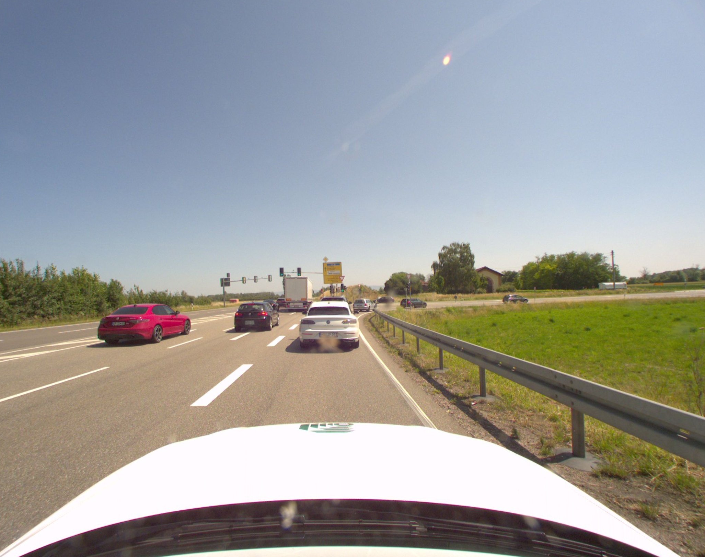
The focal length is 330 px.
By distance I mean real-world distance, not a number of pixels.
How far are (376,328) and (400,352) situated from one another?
6661mm

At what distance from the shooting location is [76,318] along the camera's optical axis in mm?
25007

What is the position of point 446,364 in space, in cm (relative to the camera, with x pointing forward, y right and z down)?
(755, 203, 190)

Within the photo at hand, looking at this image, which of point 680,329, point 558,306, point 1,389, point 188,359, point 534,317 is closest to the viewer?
point 1,389

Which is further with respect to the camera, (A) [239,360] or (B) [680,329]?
(B) [680,329]

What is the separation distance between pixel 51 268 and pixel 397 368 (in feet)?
106

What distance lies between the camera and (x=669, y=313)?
36.8 metres

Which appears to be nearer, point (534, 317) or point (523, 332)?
point (523, 332)

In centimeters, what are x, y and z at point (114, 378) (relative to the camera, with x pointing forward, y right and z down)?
(626, -489, 201)

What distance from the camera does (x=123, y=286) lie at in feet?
107

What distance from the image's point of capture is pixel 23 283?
845 inches

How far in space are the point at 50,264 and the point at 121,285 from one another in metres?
7.49

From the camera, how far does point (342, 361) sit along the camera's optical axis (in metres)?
8.70

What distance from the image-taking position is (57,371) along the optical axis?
6842mm

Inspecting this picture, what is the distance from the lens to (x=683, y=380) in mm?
12926

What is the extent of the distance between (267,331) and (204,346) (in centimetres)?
490

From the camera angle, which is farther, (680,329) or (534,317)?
(534,317)

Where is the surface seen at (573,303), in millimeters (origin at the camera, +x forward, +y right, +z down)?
(49876, 30622, 3632)

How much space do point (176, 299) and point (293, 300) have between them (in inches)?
975

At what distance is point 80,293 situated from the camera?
2724 cm

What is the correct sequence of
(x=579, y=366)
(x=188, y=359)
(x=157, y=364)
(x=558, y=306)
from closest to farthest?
(x=157, y=364), (x=188, y=359), (x=579, y=366), (x=558, y=306)

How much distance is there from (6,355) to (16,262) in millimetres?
19131

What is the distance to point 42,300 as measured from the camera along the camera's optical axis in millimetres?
22814
